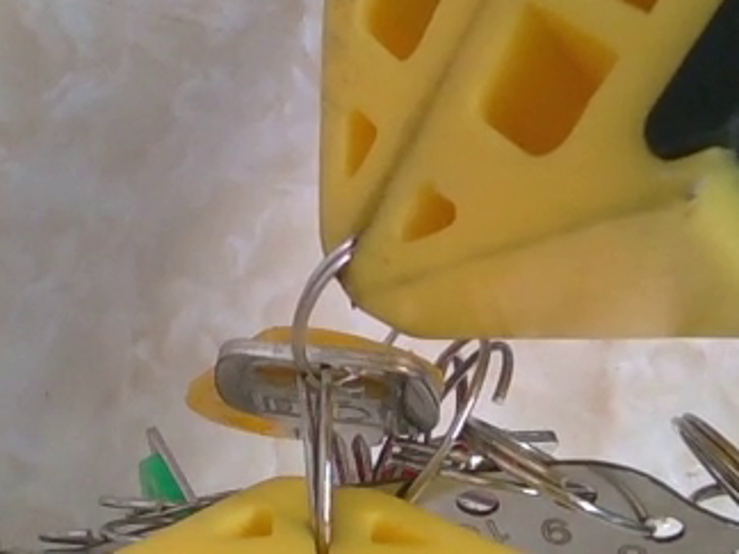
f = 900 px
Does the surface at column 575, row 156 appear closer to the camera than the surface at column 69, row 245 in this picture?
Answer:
yes
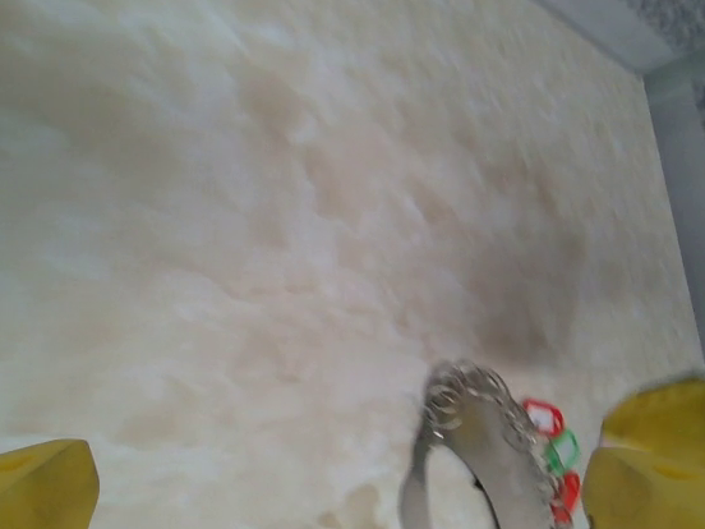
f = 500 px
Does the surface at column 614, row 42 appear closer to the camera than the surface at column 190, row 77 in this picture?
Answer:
no
